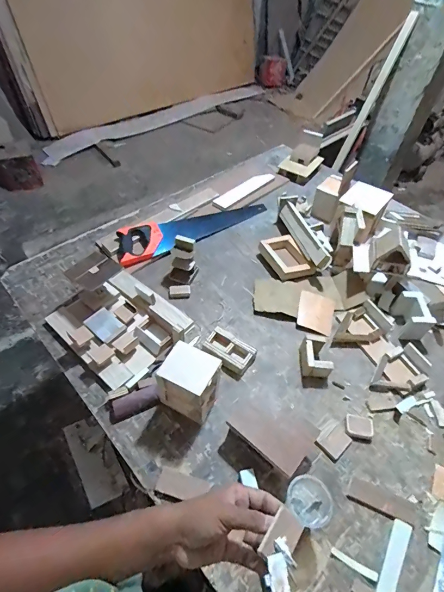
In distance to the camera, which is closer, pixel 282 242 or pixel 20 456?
pixel 282 242

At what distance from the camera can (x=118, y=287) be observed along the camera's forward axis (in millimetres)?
828

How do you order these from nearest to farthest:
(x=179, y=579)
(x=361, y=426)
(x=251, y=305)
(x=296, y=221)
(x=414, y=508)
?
(x=414, y=508) < (x=361, y=426) < (x=251, y=305) < (x=296, y=221) < (x=179, y=579)

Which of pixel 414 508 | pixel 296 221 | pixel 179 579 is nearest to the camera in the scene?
pixel 414 508

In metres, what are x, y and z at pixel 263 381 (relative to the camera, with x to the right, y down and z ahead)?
(0.092, 0.191, 0.758)

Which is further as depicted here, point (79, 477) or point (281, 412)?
point (79, 477)

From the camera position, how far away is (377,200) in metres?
1.011

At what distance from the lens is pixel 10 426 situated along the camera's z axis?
1.540 m

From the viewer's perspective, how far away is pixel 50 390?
1638mm

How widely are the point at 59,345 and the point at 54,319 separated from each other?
0.084 metres

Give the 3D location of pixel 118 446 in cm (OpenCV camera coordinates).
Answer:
(-20.4, 29.7, 66.4)

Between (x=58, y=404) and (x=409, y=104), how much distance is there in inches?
84.50

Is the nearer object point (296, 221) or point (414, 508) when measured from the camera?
point (414, 508)

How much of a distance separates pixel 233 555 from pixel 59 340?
1.974 ft

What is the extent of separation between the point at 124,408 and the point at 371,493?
50.3cm

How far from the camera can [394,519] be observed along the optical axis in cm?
60.7

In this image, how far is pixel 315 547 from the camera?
57.5 centimetres

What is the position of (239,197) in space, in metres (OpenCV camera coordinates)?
(0.063, -0.352, 1.212)

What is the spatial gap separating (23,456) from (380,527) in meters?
1.415

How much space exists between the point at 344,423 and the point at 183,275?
0.546m

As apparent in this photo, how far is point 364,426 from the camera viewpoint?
0.709m

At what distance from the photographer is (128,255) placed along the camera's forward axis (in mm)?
958

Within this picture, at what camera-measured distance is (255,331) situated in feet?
2.801
